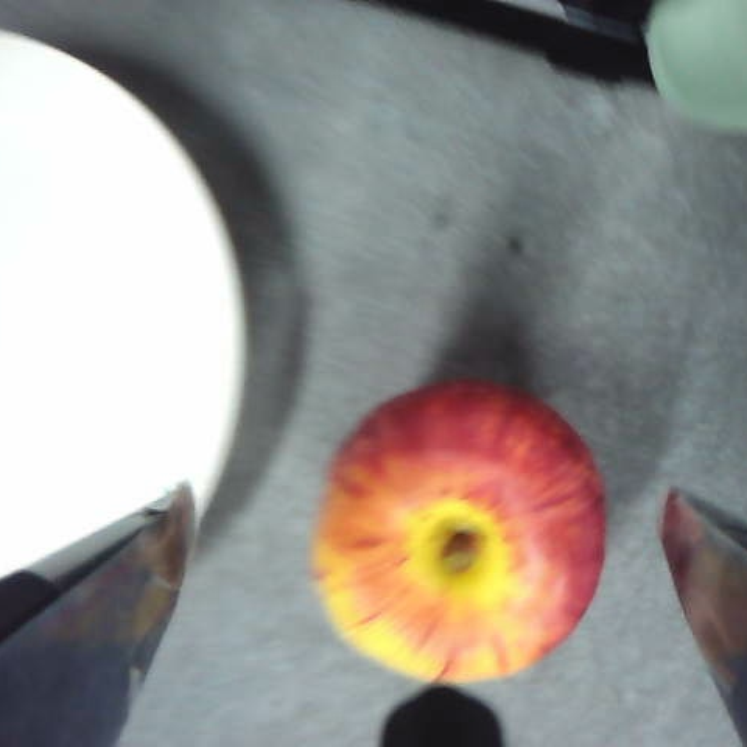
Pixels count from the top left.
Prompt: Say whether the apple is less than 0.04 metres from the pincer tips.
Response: Yep

